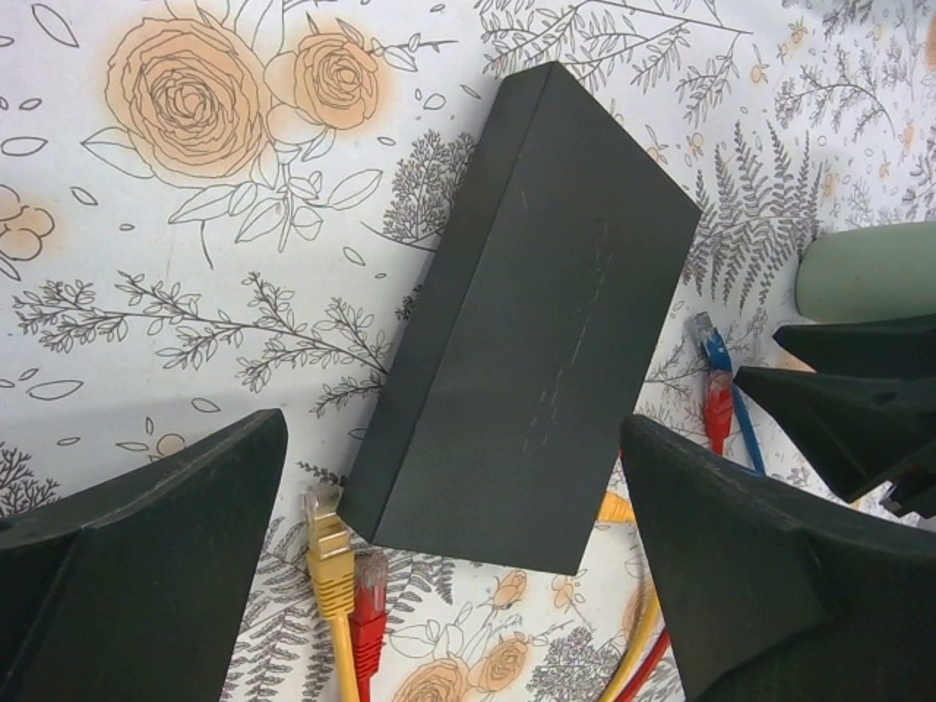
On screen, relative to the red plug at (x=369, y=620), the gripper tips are higher.
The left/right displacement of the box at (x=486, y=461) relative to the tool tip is 1.1 cm to the right.
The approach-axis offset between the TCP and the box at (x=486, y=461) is 1.2 cm.
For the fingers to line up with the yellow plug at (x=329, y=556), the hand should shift 3.9 cm to the left.
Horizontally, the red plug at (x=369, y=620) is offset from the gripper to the left.
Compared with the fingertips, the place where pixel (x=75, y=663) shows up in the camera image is lower.
